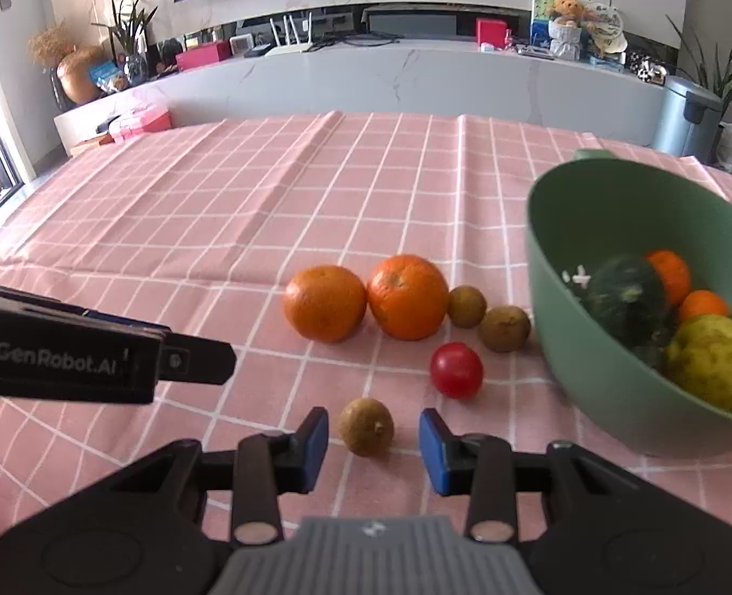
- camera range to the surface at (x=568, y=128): 1.441 m
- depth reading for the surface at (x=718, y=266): 0.200 m
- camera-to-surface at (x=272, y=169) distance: 0.405 m
